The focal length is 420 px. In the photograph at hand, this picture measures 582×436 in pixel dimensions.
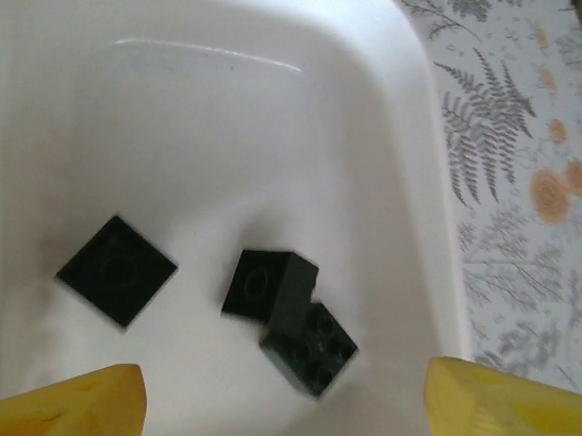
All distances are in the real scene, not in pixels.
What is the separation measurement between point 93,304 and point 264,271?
0.220ft

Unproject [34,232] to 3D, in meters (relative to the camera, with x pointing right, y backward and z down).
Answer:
(-0.098, -0.153, 0.005)

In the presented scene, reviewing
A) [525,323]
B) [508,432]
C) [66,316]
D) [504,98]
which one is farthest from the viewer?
[504,98]

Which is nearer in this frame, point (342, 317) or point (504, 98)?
point (342, 317)

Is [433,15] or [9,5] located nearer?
[9,5]

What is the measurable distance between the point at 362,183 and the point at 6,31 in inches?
6.30

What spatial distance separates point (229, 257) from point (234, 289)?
1.9 cm

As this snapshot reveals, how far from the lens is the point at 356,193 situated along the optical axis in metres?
0.220

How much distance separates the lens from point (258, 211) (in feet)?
0.669

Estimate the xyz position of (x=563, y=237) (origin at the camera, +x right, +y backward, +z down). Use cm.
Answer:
(19.9, -30.7, 1.4)

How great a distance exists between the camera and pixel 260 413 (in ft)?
0.614

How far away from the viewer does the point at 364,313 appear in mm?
214

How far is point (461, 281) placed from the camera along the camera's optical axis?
0.169 m

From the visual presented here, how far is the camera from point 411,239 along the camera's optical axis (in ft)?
0.619

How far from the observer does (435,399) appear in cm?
8.8

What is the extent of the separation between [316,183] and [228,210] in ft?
0.168

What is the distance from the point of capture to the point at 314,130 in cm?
22.5

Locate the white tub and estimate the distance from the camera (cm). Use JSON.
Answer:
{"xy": [412, 134], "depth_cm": 19.0}
